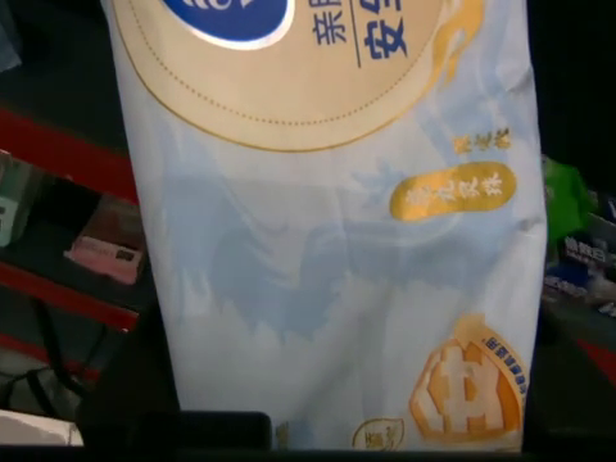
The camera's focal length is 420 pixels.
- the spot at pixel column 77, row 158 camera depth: 344 millimeters.
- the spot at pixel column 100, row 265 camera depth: 667 millimeters.
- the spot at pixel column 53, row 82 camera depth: 354 millimeters.
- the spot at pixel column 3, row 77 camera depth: 346 millimeters.
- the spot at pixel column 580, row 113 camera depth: 482 millimeters.
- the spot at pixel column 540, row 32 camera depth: 452 millimeters.
